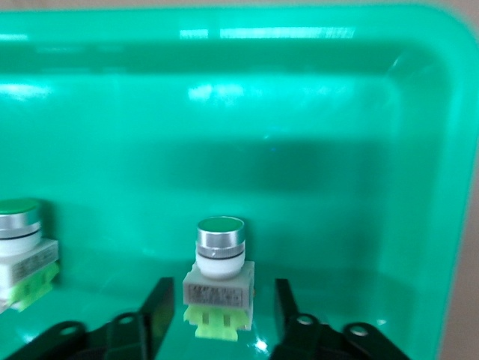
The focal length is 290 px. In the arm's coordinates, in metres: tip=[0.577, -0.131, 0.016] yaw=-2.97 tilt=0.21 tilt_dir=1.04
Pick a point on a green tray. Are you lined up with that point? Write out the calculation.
Green tray: at (319, 125)
Going straight down, the gripper lands at: (223, 293)
Gap right in the picture ≈ 0.052 m
Gap up in the picture ≈ 0.091 m
Picture right, in the arm's axes = (cos(yaw), sin(yaw)) = (cos(-2.97), sin(-2.97)) = (-0.985, -0.171)
Picture up, in the arm's axes = (-sin(yaw), cos(yaw)) = (0.171, -0.985)
Move = gap right · picture right + gap up · picture up = 0.052 · (-0.985, -0.171) + 0.091 · (0.171, -0.985) = (-0.036, -0.099) m
New position = tip + move = (0.577, -0.131) + (-0.036, -0.099) = (0.541, -0.230) m
Length of the move = √((-0.036)² + (-0.099)²) = 0.105 m
Lined up (within 0.02 m)? 0.105 ≥ 0.02, so no
